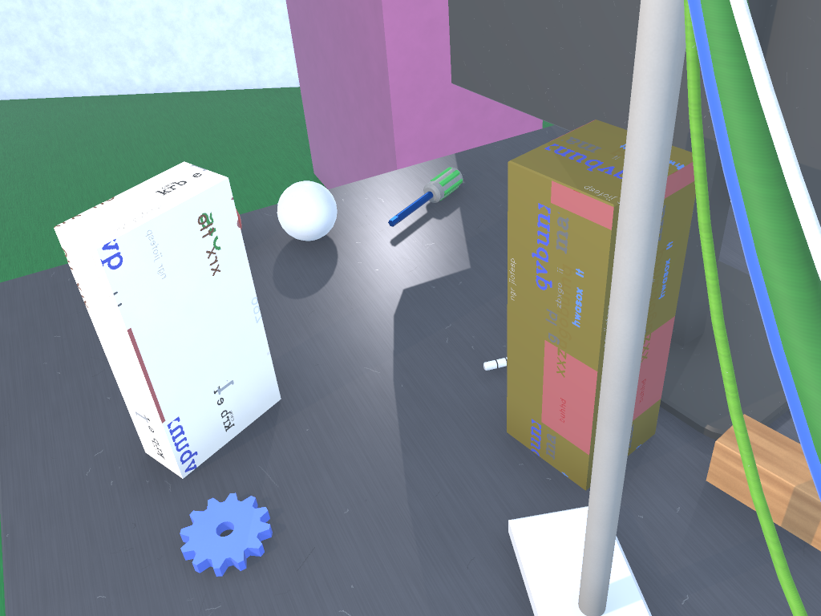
Along the camera's viewing axis, the gear at (228, 546) is 18.2 inches out.
Along the optical axis, the screwdriver at (432, 192) is offset behind the spot at (138, 322) by 13.1 inches.
The straight-line distance between the gear at (228, 546) and the screwdriver at (432, 192) is 16.9 inches.
In this photo, of the box at (175, 311) and the spot at (637, 286), the one closer to the camera is the spot at (637, 286).
From the box at (175, 311) to the spot at (312, 510) it is 5.9 inches.
